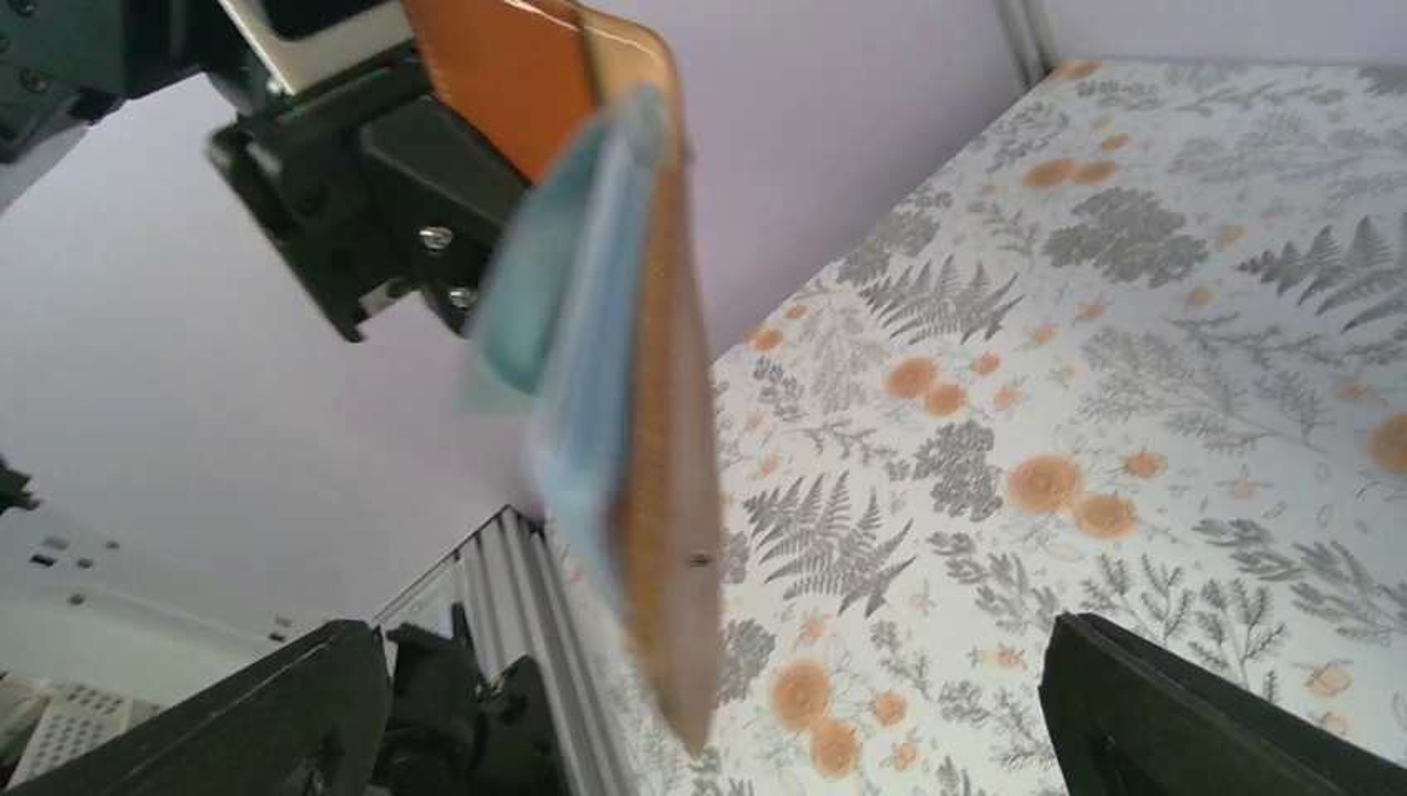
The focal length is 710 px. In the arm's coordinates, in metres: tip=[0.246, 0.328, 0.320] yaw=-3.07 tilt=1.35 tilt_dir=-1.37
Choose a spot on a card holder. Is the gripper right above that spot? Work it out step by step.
Card holder: pixel (664, 431)
Where the gripper would land: (720, 657)
Error right in the image: about 0.012 m (measured parallel to the ground, though from here the point appears left of the landing spot)
Error up in the image: about 0.008 m
Image right, in the arm's axes = (cos(yaw), sin(yaw)) = (cos(-3.07), sin(-3.07)) = (-0.997, -0.072)
Image up, in the arm's axes = (-sin(yaw), cos(yaw)) = (0.072, -0.997)
Move = error right * image right + error up * image up = 0.012 * (-0.997, -0.072) + 0.008 * (0.072, -0.997) = (-0.011, -0.009) m
Target = tip + move = (0.246, 0.328) + (-0.011, -0.009) = (0.235, 0.319) m
Length of the move = sqrt((-0.011)^2 + (-0.009)^2) = 0.014 m
Lined up (within 0.02 m)? 0.014 < 0.02, so yes
